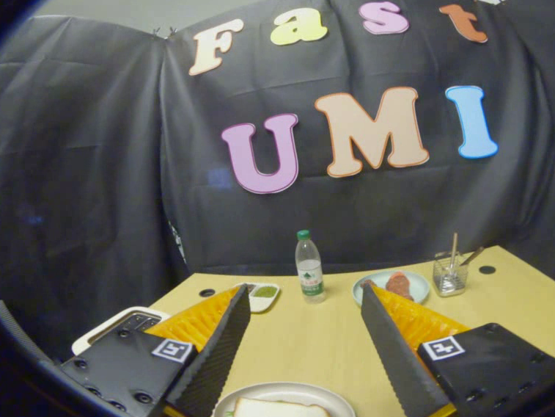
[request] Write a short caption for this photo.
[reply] Open gripper facing a table of food
[request] Along the camera's optical axis, how much farther is the spot at pixel (182, 69) than the green cap near (303, 234)?
[reply] About 0.344 metres
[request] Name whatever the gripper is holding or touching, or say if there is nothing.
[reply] Nothing, the gripper is empty.
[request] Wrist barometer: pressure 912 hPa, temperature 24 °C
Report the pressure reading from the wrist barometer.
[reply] The wrist barometer reads a pressure of 912 hPa.
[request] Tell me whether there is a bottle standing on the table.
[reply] Yes, a clear bottle is standing on the table.
